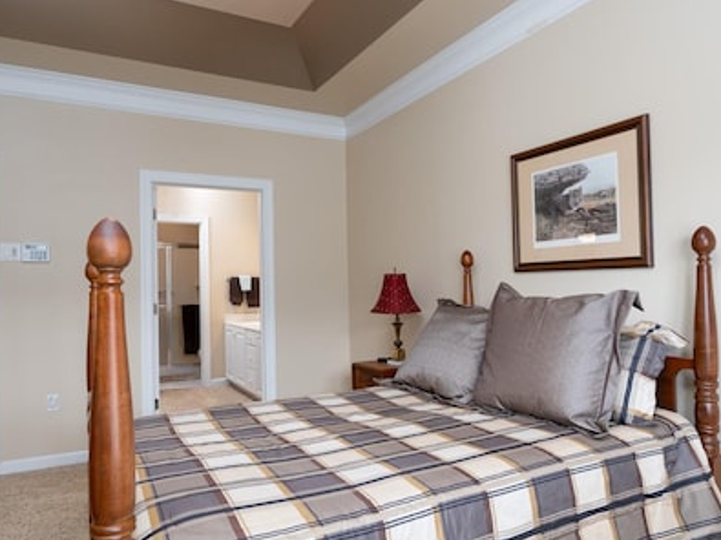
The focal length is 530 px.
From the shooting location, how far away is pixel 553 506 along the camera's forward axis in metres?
1.44

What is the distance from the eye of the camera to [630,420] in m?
1.85

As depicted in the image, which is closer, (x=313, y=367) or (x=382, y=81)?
(x=382, y=81)

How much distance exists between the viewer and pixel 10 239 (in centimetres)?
357

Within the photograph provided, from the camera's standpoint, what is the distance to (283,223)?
4433mm

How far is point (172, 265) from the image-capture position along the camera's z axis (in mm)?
7287

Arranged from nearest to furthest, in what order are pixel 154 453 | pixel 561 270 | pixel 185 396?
1. pixel 154 453
2. pixel 561 270
3. pixel 185 396

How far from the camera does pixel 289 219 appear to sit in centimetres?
445

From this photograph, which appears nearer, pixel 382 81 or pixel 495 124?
pixel 495 124

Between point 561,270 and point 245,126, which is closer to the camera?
point 561,270

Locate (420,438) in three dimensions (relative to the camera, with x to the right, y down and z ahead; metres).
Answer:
(0.20, 0.56, 1.75)

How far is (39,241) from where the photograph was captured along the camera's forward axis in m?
3.65

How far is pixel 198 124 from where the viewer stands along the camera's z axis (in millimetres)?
4143

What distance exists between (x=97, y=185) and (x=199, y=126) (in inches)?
34.2

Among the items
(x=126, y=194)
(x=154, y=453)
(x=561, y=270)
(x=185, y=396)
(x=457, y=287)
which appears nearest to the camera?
(x=154, y=453)

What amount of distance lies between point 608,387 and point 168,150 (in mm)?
3458

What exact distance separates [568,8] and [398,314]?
6.59 ft

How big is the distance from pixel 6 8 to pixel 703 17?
3399 millimetres

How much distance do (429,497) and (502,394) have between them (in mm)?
829

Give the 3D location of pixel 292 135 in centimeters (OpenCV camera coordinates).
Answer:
(-56, -112, 447)

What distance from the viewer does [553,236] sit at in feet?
8.50

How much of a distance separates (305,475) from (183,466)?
0.36m

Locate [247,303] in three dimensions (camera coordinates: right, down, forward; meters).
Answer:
(-1.40, 0.42, 6.60)
